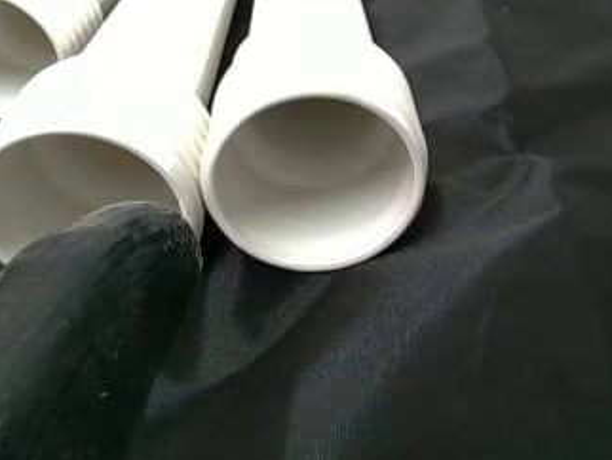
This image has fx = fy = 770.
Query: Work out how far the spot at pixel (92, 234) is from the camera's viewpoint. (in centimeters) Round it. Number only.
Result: 8
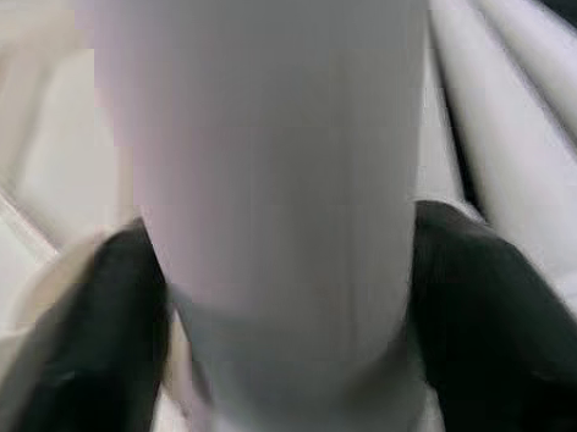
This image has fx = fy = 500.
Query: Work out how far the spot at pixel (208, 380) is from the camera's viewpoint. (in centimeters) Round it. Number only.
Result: 8
